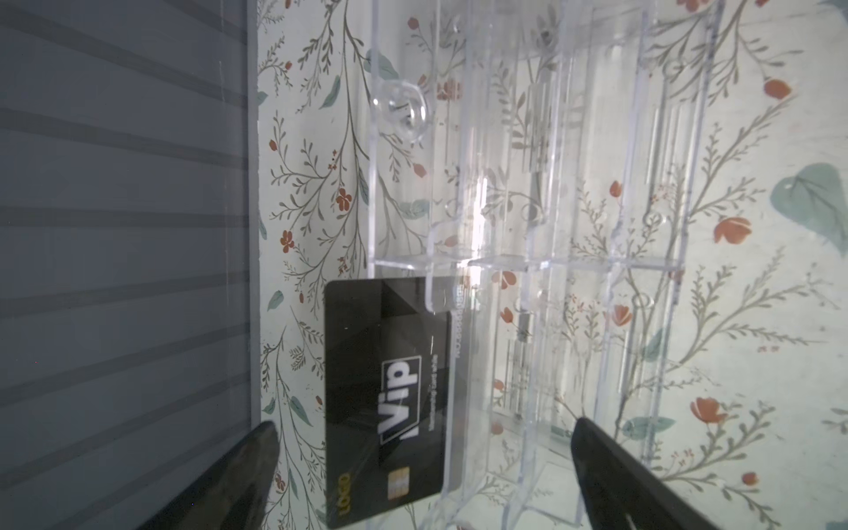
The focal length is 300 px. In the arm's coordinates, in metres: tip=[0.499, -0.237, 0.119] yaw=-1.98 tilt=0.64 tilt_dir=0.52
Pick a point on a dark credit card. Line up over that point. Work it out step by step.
Dark credit card: pixel (387, 354)
Spot straight below the gripper: (508, 338)
Gap right in the image ≈ -0.016 m
Gap up in the image ≈ 0.020 m (as if seen from straight overhead; perspective puts the point's pixel below the landing spot)
Image right, in the arm's axes = (cos(yaw), sin(yaw)) = (cos(-1.98), sin(-1.98)) = (-0.398, -0.917)
Image up, in the arm's axes = (-sin(yaw), cos(yaw)) = (0.917, -0.398)
Move = gap right × image right + gap up × image up = -0.016 × (-0.398, -0.917) + 0.020 × (0.917, -0.398) = (0.025, 0.007) m
Target = tip + move = (0.499, -0.237) + (0.025, 0.007) = (0.524, -0.230) m
Distance to move = √(0.025² + 0.007²) = 0.026 m
Lined up before moving (within 0.02 m)? 0.026 ≥ 0.02, so no
